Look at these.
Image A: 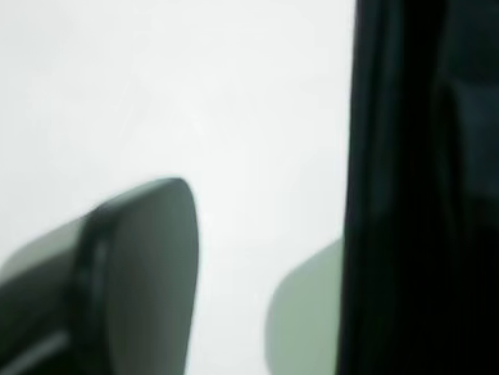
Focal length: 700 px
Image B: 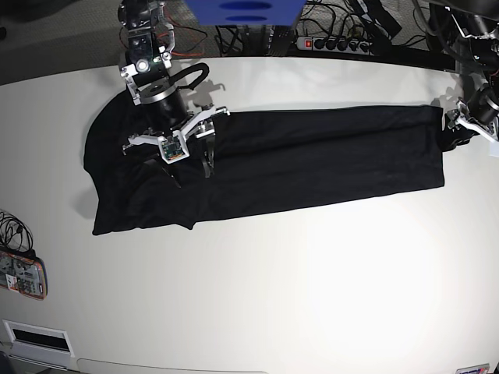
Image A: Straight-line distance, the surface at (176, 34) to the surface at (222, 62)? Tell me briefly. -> About 0.9 centimeters.
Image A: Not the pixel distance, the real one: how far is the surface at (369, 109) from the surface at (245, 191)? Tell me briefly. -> They're about 2.9 centimeters apart.
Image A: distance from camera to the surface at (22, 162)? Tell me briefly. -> Looks like 12.0 centimeters.
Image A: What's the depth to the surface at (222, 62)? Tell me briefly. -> Close to 13.2 centimeters.
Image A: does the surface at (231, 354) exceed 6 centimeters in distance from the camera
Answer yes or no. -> yes
